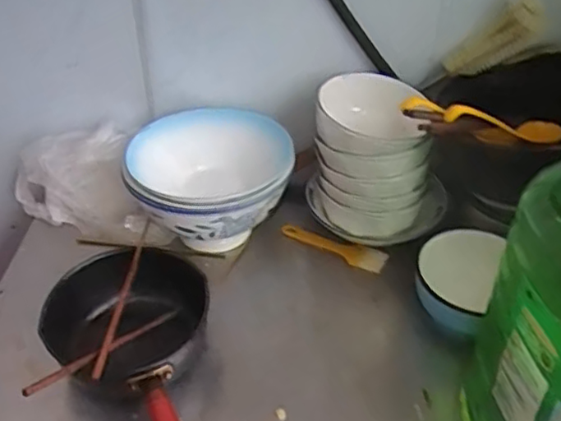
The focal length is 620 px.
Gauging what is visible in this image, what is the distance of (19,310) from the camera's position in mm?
763

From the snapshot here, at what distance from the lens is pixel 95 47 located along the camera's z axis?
96.1 cm

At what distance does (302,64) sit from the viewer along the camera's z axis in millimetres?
1034

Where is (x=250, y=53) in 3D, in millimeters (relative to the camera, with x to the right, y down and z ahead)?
(-49, -253, 998)

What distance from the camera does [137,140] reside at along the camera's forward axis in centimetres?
88.0

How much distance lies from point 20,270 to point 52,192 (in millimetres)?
131

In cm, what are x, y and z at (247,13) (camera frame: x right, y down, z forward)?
(-5.0, -29.9, 94.2)

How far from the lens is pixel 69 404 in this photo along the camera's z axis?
2.204 feet

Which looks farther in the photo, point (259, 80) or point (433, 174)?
point (259, 80)

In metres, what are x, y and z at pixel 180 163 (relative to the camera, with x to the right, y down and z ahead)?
(-0.145, -0.068, 0.890)

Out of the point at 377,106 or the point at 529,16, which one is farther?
the point at 377,106

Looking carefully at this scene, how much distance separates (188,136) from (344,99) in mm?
229

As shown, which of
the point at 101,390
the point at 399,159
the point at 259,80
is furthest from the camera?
the point at 259,80

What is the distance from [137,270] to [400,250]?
1.153ft

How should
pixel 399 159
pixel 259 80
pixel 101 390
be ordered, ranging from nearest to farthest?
pixel 101 390
pixel 399 159
pixel 259 80

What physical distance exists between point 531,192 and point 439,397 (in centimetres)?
29.7

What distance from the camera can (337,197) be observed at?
2.743 feet

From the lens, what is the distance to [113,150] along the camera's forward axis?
90.7cm

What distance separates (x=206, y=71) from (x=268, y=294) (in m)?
0.385

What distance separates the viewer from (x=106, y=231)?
0.880m

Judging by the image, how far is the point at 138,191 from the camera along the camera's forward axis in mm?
773

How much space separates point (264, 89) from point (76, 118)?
332 millimetres

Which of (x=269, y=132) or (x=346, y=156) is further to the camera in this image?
(x=269, y=132)
